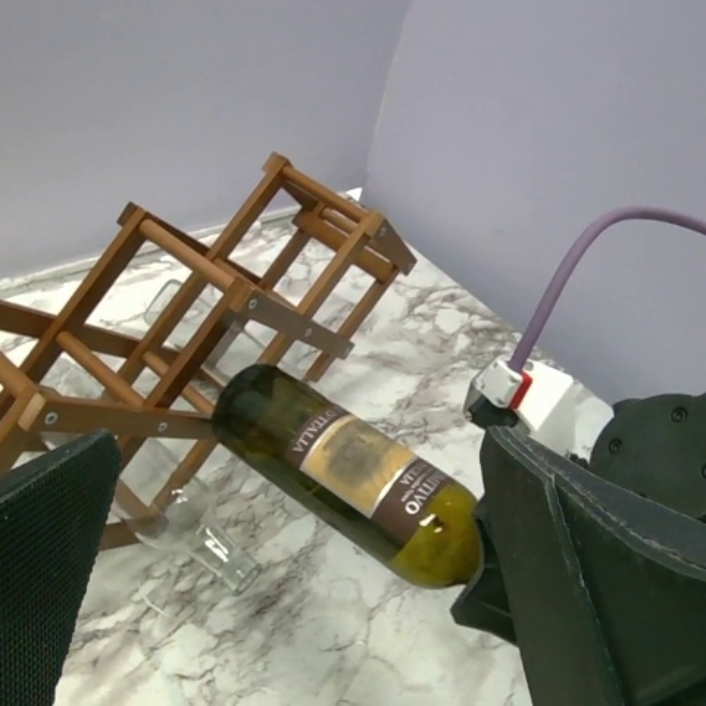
[request] Does reaching the bottle at (x=386, y=499) mean moving the hand left or right?
[reply] right
[request] Given the gripper's current pointing direction, how far ahead of the fingertips is the bottle at (x=386, y=499)?
[reply] 11.1 cm
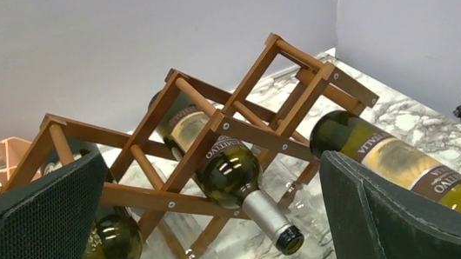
[request] Does reaching the reddish-brown lattice rack at (x=268, y=129) mean moving the hand left or right?
[reply] right
[request] Given the gripper's current pointing direction, how far ahead of the fingertips is the wine bottle at (x=342, y=133)?
[reply] 17.7 cm
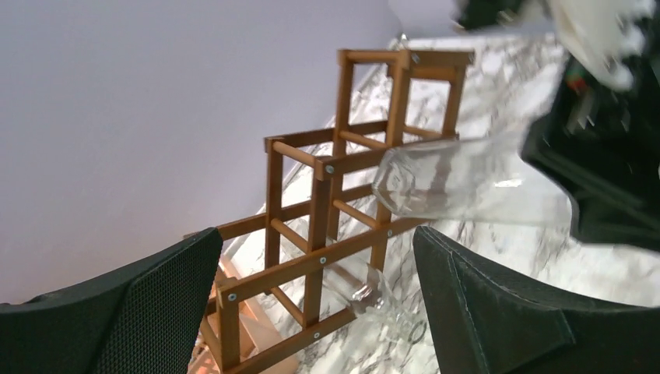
[request] Does reaching the rack at (x=438, y=65) mean moving the hand left or right?
[reply] right
[request] Given the gripper's current pointing direction, how far ahead of the fingertips is the rack at (x=438, y=65)?
[reply] 26.1 cm
